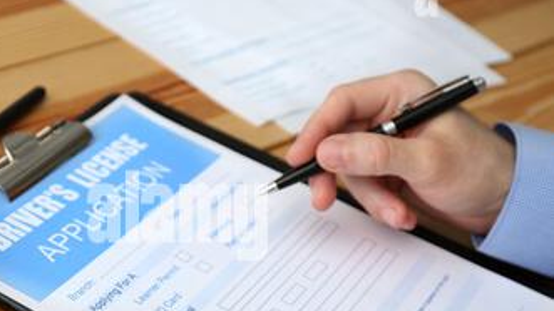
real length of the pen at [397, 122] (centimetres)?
14.9 cm
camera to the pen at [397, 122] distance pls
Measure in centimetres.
75.4 cm
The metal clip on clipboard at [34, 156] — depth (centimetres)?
74.9 cm
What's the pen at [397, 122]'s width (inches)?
0.4 in
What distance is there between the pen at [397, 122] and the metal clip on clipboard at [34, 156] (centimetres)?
21.8 cm
